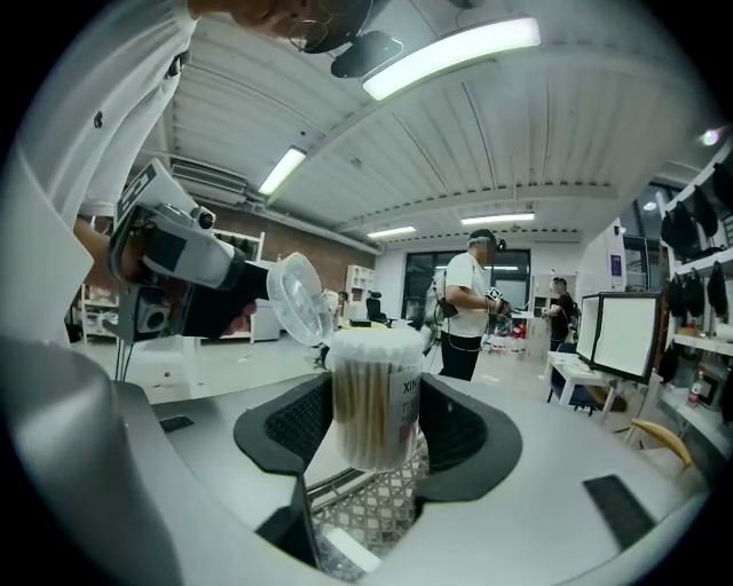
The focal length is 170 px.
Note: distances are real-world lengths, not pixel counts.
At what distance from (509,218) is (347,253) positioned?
4024mm

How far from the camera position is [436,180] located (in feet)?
7.36

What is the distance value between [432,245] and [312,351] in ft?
13.31

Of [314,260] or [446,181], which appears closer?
[446,181]

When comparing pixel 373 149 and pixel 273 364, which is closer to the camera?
pixel 373 149

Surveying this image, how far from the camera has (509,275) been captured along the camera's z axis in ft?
11.71

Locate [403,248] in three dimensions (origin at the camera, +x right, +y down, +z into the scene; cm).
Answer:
(90.4, -132.2, 522.1)

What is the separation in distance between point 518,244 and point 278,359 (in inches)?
211.69

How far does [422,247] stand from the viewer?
4.88 meters

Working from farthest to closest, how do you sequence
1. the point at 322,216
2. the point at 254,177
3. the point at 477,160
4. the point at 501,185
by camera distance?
the point at 322,216 → the point at 254,177 → the point at 501,185 → the point at 477,160

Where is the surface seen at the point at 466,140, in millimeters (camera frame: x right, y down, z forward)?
(1019, -1678, 1410)

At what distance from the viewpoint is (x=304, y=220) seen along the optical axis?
3.83 metres

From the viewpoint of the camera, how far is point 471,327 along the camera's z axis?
1.03 m

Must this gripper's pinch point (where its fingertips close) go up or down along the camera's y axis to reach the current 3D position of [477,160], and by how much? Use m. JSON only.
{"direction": "up", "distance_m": 1.696}

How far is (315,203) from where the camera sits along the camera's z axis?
127.08 inches

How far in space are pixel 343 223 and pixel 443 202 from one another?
2.53m

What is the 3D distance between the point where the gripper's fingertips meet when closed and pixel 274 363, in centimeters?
264.5

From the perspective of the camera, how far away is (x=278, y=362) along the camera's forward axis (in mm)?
2203

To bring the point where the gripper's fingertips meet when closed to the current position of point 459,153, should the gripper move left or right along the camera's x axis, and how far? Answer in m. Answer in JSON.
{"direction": "right", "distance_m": 1.038}

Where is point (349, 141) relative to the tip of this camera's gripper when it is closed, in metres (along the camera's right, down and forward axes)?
(-0.288, -1.858, 1.574)

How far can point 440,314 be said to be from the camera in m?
1.13

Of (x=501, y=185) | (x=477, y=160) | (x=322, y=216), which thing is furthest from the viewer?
(x=322, y=216)

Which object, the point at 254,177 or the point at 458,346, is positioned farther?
the point at 254,177

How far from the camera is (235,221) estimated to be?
108.85 inches

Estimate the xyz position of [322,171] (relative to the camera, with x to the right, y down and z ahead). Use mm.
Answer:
(-786, -1822, 2246)

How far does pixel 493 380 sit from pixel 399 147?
11.065 ft

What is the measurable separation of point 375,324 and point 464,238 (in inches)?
138.32
